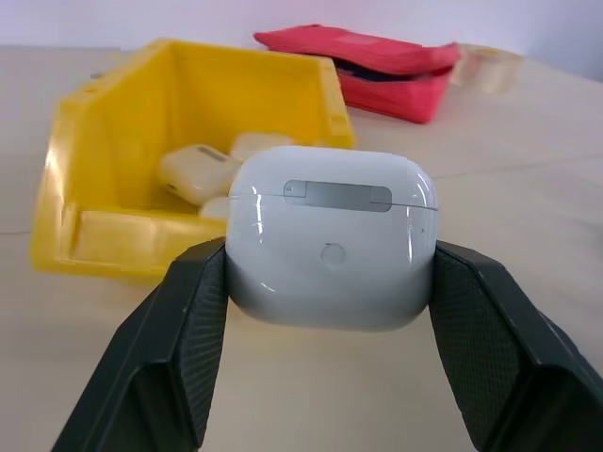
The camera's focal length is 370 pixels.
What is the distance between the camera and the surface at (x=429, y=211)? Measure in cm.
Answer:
8.8
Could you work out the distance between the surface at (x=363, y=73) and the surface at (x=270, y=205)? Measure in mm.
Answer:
389
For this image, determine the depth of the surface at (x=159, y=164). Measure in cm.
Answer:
25.6
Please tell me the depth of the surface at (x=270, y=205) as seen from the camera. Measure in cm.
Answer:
8.7
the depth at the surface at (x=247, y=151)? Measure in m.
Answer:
0.243
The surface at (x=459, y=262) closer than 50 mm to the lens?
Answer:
No
